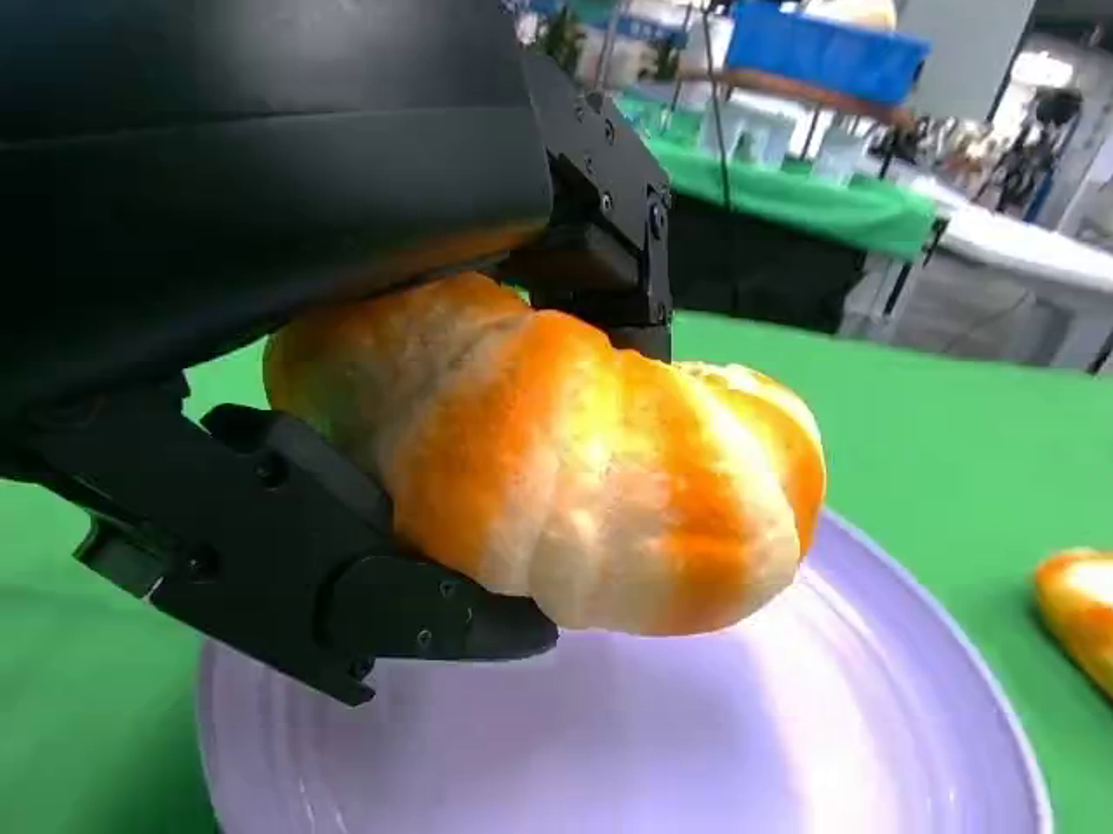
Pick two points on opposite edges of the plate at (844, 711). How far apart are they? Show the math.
Physical size ≈ 18.7 cm
Edges: (200, 673), (990, 673)
Size in pixels = 990 - 200 = 790 px
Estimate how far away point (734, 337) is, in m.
0.48
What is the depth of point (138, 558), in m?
0.08
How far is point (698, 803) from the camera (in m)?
0.15
